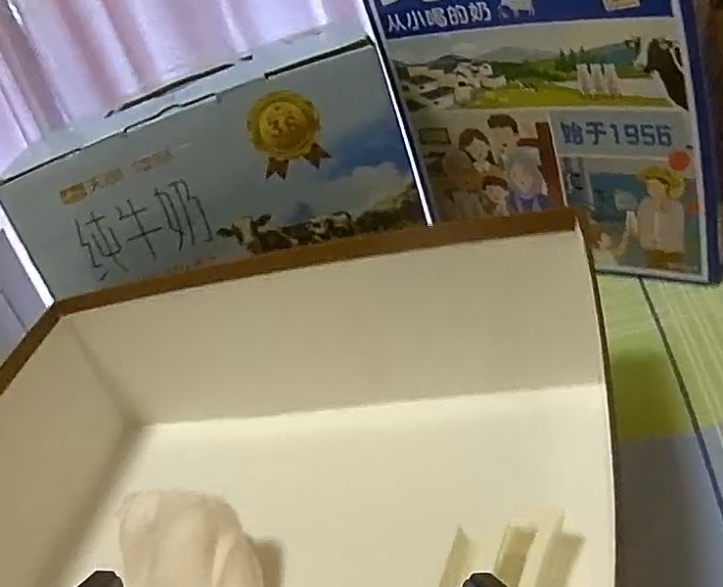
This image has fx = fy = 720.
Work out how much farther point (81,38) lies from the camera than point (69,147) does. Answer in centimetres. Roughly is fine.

87 centimeters

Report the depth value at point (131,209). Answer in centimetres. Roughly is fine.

48 centimeters

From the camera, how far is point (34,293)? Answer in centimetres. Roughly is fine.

64 centimeters

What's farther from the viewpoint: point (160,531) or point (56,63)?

point (56,63)

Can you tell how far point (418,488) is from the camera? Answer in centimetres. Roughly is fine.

39 centimeters

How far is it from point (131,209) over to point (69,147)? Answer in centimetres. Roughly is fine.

6 centimeters

